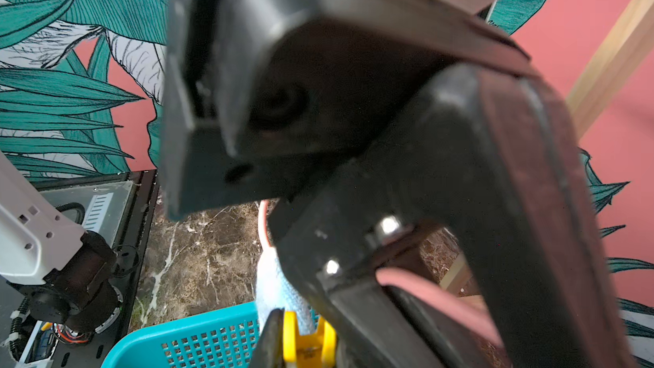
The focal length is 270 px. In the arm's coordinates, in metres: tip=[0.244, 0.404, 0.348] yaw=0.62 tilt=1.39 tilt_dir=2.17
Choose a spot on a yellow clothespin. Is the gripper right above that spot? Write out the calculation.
Yellow clothespin: at (306, 354)
Going straight down, the gripper lands at: (308, 322)
Gap right in the picture ≈ -0.002 m
Gap up in the picture ≈ -0.013 m
Picture right, in the arm's axes = (cos(yaw), sin(yaw)) = (cos(0.62), sin(0.62)) = (0.814, 0.581)
Picture up, in the arm's axes = (-sin(yaw), cos(yaw)) = (-0.581, 0.814)
Move = gap right * picture right + gap up * picture up = -0.002 * (0.814, 0.581) + (-0.013) * (-0.581, 0.814) = (0.006, -0.012) m
New position = tip + move = (0.244, 0.404) + (0.006, -0.012) = (0.250, 0.392) m
Distance to move = sqrt(0.006^2 + (-0.012)^2) = 0.013 m
Lined up (within 0.02 m)? 0.013 < 0.02, so yes
